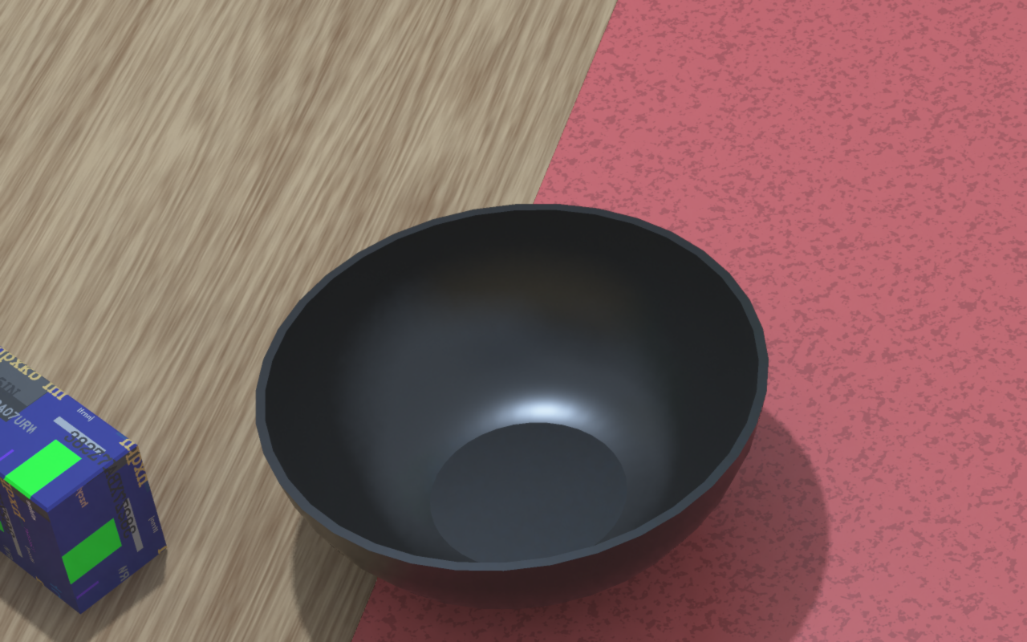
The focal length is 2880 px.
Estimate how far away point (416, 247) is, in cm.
92.0
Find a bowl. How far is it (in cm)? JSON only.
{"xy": [513, 402], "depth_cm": 93.0}
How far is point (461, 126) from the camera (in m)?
1.042
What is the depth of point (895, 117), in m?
1.020
